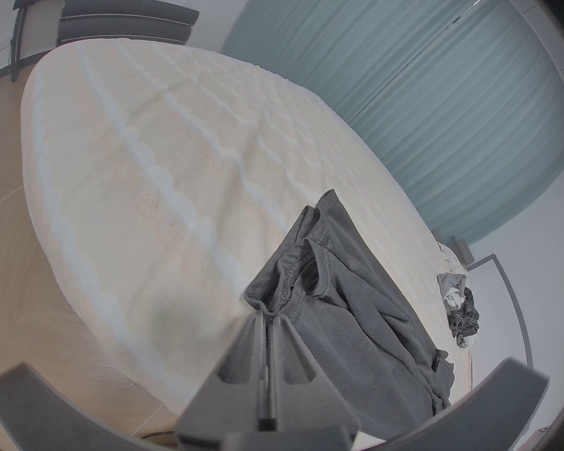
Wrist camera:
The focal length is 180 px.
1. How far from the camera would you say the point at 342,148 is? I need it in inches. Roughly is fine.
~20 in
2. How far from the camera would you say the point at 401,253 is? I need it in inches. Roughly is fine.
~15 in
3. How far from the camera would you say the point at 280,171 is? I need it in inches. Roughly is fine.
~8 in
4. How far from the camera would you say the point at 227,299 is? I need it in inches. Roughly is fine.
~4 in
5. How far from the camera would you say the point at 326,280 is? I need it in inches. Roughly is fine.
~6 in
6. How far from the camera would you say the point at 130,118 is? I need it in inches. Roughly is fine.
~4 in
